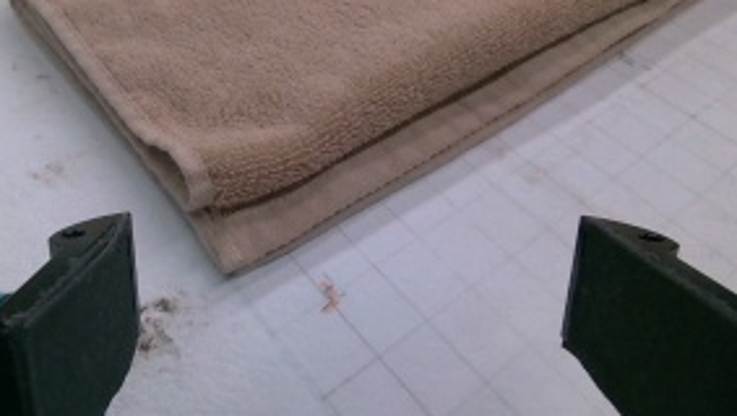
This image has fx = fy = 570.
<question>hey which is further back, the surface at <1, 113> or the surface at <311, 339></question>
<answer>the surface at <1, 113></answer>
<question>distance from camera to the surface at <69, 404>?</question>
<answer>70 millimeters</answer>
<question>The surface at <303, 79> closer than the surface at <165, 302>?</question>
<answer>no</answer>
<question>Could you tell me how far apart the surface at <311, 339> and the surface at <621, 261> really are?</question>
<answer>93 millimeters</answer>
